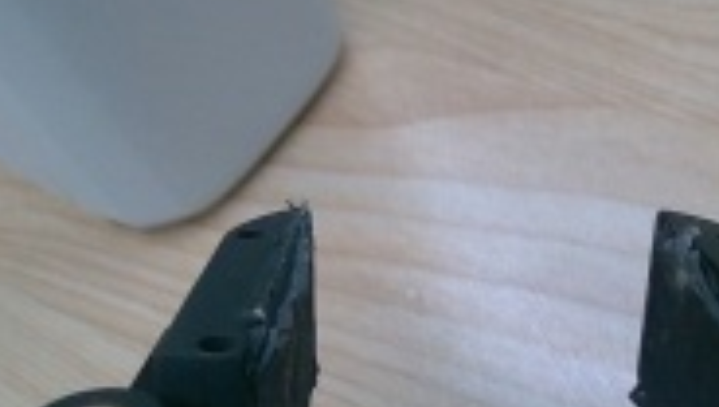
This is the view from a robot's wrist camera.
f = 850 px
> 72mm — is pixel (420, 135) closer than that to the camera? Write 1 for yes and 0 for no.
0
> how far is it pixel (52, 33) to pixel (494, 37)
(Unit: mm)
93mm.
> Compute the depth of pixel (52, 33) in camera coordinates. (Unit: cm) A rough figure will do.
13cm.
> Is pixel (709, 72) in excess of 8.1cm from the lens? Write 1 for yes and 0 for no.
1
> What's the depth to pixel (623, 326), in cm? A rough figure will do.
14cm.
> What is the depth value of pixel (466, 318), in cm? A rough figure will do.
15cm.
